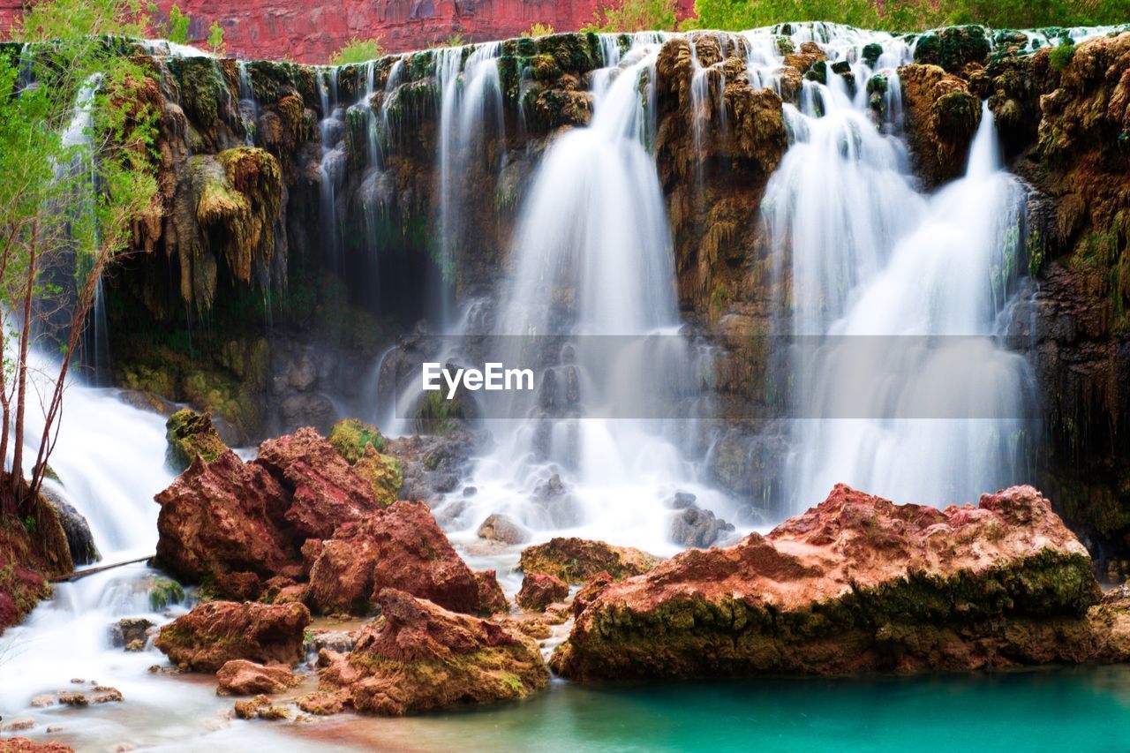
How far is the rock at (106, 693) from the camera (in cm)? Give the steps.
Edge pixels: (89, 698), (123, 695)
Actual size ≈ 30.8 cm
Size in pixels = √((123 − 89)² + (698 − 695)²) = 34 px
Focal length ≈ 1100 px
Distance from the camera = focal length × actual size / size in pixels = 1100 × 30.8 / 34 = 996.5 cm
